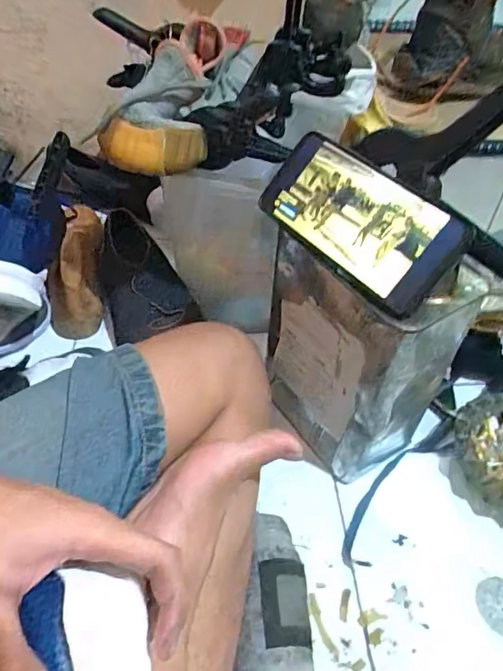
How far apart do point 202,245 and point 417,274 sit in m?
0.396

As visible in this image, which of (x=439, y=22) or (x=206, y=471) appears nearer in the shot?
(x=206, y=471)

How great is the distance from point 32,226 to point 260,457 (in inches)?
18.28

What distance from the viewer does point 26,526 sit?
0.232 metres

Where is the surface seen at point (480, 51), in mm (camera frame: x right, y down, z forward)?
(323, -401, 712)

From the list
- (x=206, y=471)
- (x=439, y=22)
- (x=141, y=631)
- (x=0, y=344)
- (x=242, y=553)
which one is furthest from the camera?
(x=439, y=22)

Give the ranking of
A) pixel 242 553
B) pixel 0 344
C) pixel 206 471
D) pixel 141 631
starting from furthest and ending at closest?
pixel 0 344
pixel 242 553
pixel 206 471
pixel 141 631

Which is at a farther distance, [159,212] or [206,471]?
[159,212]

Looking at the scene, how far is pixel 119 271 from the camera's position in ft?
2.160

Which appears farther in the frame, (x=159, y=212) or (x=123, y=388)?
(x=159, y=212)

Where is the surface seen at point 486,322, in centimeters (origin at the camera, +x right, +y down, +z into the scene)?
(29.0, -1.6, 62.4)

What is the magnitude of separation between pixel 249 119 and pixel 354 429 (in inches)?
12.14

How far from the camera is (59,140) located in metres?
0.616

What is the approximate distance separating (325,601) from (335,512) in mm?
84

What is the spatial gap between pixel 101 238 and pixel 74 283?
13.5 centimetres

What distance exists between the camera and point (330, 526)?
1.621 feet

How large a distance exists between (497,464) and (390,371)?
222 mm

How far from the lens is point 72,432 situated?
383 millimetres

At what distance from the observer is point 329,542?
48.3 cm

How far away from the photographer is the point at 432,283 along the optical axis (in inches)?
14.26

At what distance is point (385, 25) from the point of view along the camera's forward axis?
2.889 ft

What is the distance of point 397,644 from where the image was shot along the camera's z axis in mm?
427

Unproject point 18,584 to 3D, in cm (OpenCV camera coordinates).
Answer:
(-10.6, 11.4, 23.0)
